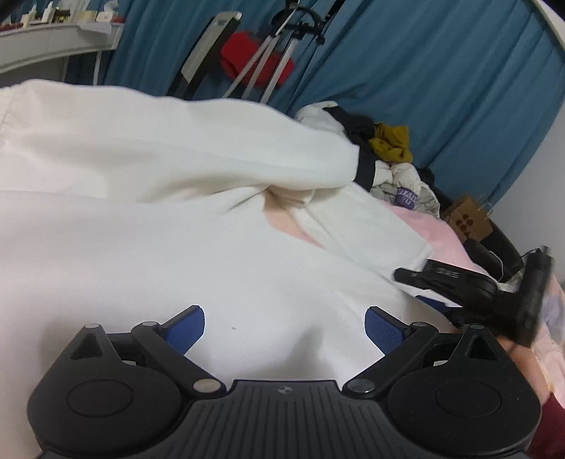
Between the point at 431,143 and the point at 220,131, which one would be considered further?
the point at 431,143

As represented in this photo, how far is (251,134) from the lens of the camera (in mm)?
309

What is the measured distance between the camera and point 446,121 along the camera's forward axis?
4.338 ft

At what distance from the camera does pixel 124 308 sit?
0.163 metres

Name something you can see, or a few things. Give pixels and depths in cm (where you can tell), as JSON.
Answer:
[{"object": "pink bedsheet", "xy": [440, 230], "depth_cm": 59.2}, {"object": "brown paper bag", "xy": [468, 219], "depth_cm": 146.8}, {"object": "tripod", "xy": [279, 70], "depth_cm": 99.8}, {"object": "large white garment", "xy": [148, 226]}, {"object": "white shelf", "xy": [53, 42]}]

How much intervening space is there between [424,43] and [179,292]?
1.705 m

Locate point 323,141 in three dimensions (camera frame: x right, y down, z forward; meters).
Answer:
(0.055, -0.160, 0.372)

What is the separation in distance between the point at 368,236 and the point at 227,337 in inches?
13.03

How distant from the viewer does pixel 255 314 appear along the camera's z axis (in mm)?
218

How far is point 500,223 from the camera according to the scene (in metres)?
1.585

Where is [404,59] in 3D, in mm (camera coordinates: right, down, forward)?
(665, -1072, 1106)

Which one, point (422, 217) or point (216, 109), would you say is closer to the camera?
point (216, 109)

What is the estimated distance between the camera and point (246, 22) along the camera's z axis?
1.008 metres

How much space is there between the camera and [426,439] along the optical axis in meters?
0.041

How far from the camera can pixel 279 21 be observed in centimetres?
86.3

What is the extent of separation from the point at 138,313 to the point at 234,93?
4.451 ft

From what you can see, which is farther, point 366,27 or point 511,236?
point 511,236

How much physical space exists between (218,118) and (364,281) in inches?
10.53
